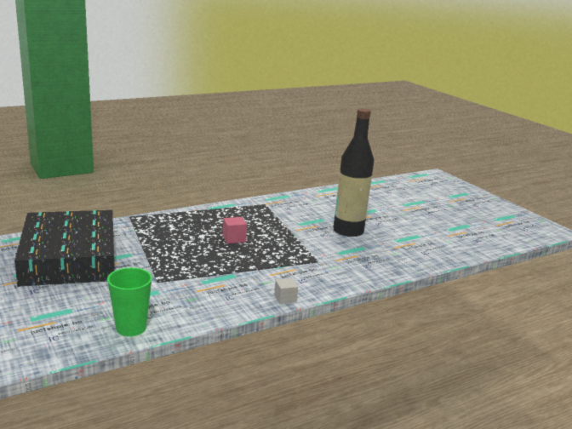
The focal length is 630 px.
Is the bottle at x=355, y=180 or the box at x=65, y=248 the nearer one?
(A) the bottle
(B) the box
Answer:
(B) the box
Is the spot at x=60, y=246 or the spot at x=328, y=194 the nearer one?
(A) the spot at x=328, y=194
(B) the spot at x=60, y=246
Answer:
(B) the spot at x=60, y=246
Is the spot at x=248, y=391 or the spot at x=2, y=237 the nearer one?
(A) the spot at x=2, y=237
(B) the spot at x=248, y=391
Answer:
(A) the spot at x=2, y=237
